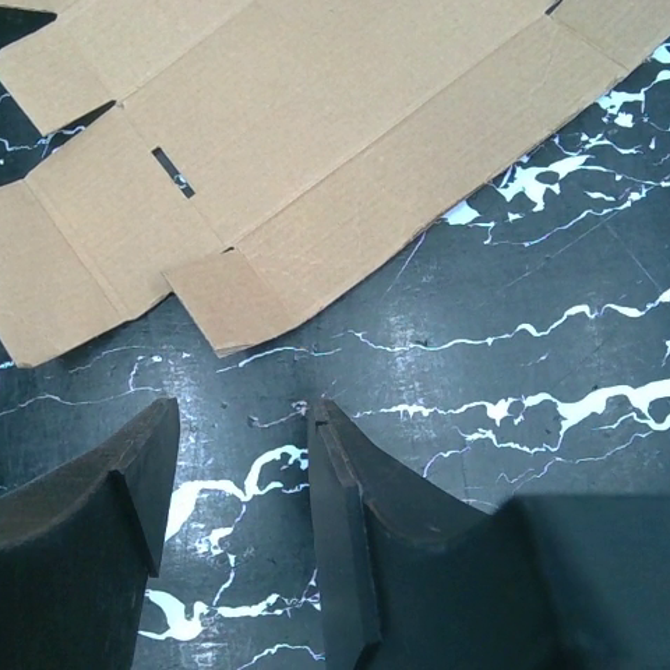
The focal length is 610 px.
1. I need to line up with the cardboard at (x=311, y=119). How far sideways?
right 2.9 centimetres
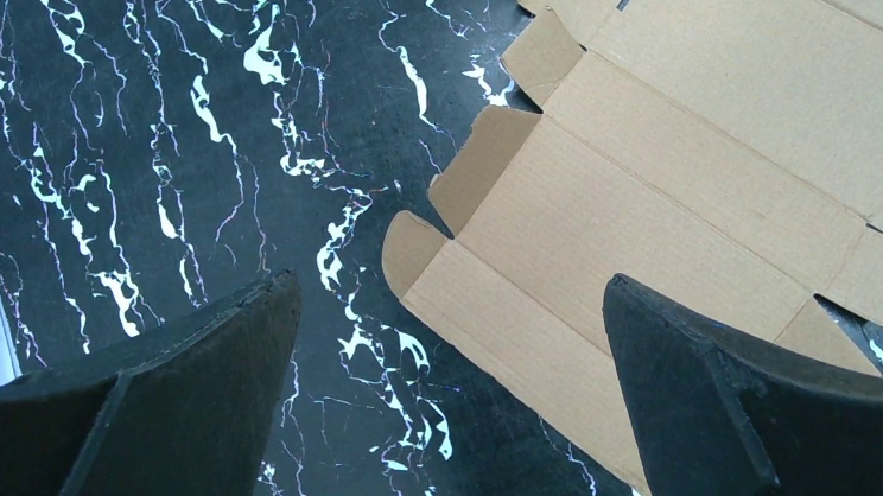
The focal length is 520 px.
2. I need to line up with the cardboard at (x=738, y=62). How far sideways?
right 16.1 centimetres
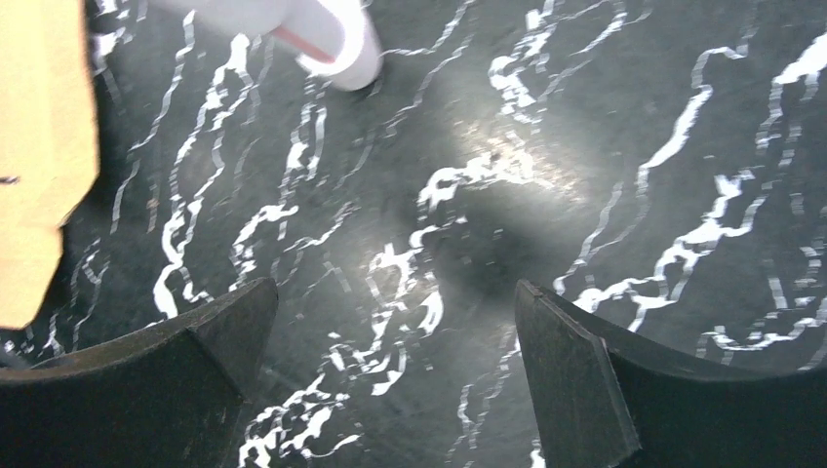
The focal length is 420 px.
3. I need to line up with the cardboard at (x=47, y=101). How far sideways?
left 23.9 centimetres
